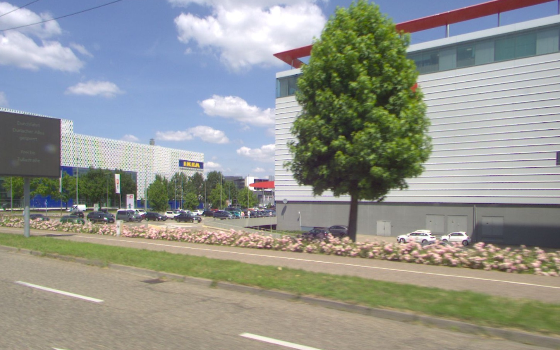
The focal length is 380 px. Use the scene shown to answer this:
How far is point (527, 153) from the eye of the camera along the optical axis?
46.1 m

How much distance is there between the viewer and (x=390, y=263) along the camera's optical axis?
10.3 m

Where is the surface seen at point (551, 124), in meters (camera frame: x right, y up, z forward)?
(32.01, 5.71, 44.95)

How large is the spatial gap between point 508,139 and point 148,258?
49214mm

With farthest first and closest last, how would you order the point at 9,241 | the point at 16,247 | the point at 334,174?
the point at 9,241 → the point at 16,247 → the point at 334,174

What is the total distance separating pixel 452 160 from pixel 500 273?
4572 cm

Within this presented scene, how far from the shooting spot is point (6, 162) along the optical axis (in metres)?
16.8

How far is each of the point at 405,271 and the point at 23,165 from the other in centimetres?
1695

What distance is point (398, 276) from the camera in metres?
8.03

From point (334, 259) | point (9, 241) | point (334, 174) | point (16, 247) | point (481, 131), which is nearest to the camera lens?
point (334, 259)

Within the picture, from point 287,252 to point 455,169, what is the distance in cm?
4432

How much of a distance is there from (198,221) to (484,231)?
39925 mm

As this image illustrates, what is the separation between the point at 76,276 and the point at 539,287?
9.65m

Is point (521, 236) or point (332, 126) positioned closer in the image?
point (332, 126)

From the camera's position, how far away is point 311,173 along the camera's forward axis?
12.7 meters

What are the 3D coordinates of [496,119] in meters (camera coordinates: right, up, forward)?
(27.28, 6.68, 48.20)

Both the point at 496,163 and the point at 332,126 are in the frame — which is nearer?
the point at 332,126

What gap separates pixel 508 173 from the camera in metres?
47.0

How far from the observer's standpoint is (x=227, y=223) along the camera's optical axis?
2181 inches

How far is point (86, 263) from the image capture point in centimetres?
1064

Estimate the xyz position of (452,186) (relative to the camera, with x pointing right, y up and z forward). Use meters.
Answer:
(23.03, -1.55, 50.45)

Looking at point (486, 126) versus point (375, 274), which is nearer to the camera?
point (375, 274)

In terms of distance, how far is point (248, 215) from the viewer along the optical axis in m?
64.4
